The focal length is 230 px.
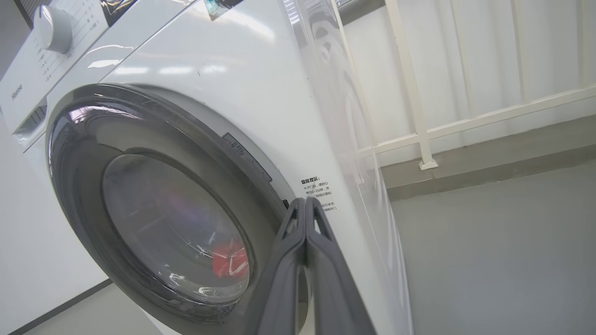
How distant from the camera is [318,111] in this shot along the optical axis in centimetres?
22.6

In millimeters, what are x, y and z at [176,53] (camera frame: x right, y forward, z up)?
(-131, 243, 144)

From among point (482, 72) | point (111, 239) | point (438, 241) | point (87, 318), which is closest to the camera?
point (111, 239)

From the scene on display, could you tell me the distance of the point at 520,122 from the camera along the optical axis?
100.0 cm

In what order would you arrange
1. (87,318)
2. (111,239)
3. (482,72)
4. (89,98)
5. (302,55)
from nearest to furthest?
(302,55) < (89,98) < (111,239) < (482,72) < (87,318)

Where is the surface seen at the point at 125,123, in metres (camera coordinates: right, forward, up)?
(-0.186, 0.243, 0.067)

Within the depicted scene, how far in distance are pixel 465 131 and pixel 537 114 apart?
0.949 ft

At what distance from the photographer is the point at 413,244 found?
0.809 m

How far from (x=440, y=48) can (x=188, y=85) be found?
1.098 meters

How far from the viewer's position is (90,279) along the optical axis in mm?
1489

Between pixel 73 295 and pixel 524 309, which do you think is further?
pixel 73 295

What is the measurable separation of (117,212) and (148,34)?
0.330 metres

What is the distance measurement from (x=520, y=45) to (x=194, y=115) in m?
1.226

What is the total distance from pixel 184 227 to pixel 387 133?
1019 millimetres

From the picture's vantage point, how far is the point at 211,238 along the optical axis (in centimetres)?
48.8

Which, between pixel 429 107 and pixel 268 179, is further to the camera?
pixel 429 107

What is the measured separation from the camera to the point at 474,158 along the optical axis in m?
1.011

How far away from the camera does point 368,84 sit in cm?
107.5

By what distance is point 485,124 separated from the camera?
3.196 feet

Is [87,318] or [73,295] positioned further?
[73,295]

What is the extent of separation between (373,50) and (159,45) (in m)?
1.016

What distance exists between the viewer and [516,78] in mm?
889

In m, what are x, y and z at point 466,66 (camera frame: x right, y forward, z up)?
(0.698, 0.913, 0.491)
